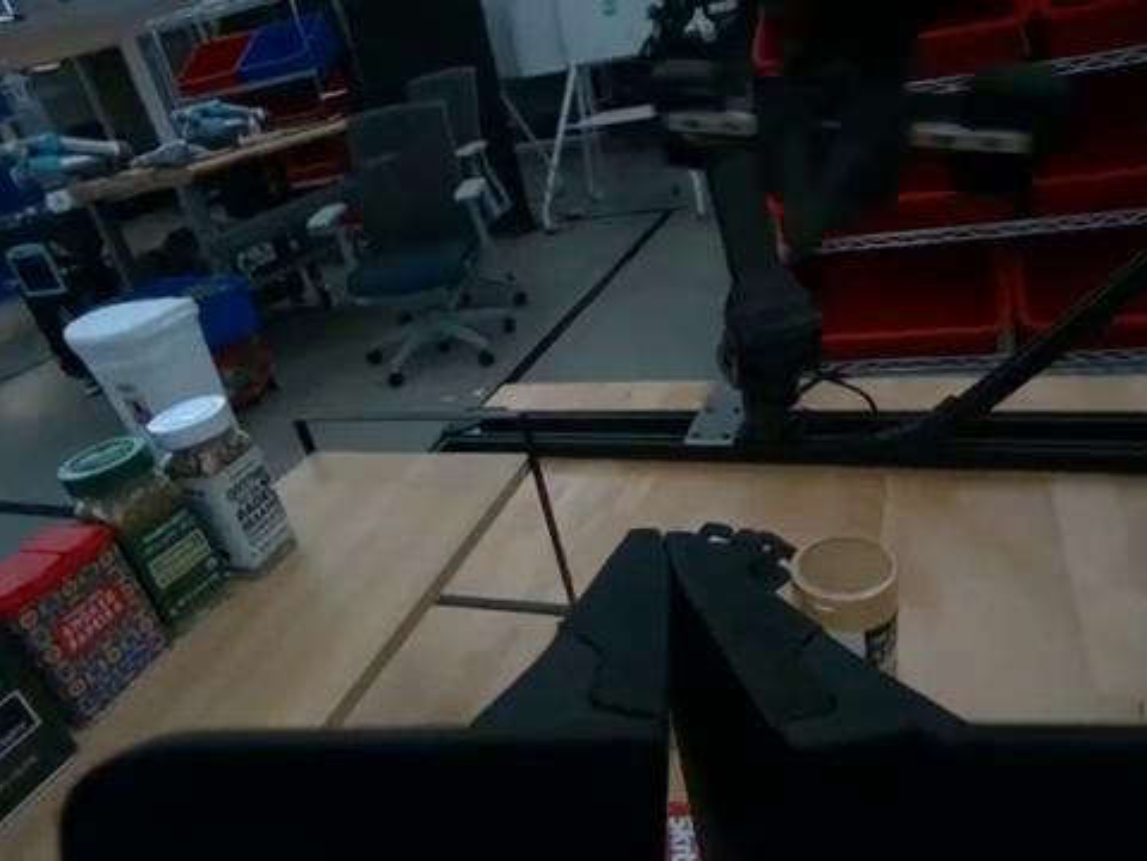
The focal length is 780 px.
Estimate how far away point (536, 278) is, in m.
4.323
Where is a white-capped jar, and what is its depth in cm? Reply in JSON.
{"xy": [218, 467], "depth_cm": 44.5}
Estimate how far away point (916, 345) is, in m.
1.954
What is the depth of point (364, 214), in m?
3.431
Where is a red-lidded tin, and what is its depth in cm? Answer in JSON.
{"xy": [58, 594], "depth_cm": 37.0}
